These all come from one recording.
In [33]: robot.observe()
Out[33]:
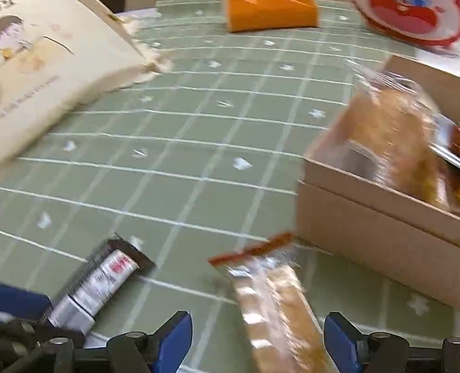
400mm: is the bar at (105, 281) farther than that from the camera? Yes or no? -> No.
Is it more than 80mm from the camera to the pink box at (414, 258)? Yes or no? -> Yes.
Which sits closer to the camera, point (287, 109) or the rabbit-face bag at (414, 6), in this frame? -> point (287, 109)
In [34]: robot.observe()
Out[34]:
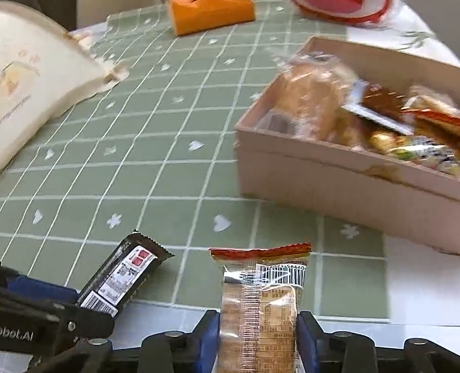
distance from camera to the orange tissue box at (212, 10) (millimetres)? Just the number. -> 578
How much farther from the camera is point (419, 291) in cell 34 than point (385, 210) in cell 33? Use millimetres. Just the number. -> 33
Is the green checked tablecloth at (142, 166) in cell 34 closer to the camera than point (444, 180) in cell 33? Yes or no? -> No.
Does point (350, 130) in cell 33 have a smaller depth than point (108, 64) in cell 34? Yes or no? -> Yes.
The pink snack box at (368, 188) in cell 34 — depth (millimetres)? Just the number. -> 223
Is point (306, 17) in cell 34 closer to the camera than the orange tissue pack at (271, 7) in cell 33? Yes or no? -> No.
